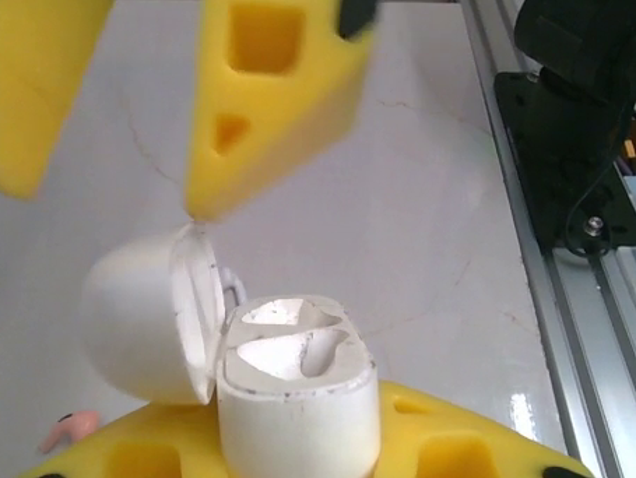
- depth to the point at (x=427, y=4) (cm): 60.1
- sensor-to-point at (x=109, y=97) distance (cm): 49.3
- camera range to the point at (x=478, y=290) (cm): 35.8
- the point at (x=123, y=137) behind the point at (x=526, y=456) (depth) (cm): 38.9
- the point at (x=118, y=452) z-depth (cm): 6.7
